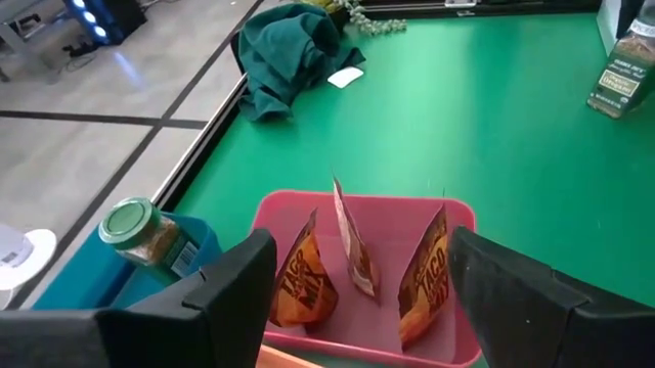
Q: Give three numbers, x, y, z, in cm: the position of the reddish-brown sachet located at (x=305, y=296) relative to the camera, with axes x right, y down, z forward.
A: (-2.0, 8.7, 26.4)
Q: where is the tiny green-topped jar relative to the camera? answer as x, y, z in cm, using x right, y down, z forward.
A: (-15.1, 3.9, 26.9)
